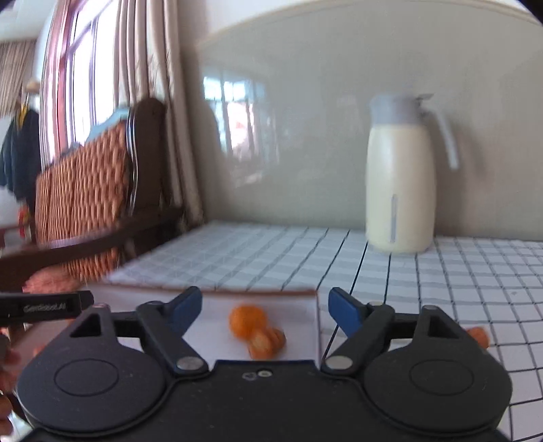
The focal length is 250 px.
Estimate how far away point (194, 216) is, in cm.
74.6
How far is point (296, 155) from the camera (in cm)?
58.8
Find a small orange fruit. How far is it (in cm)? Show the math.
Pixel: (246, 321)
Edges: (231, 332), (261, 307)
Size in pixels = √((261 - 231)² + (332 - 307)²) = 39 px
Actual size ≈ 4.1 cm
Depth = focal length × actual size / size in pixels = 250 × 4.1 / 39 = 26.3 cm
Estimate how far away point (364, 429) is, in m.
0.035
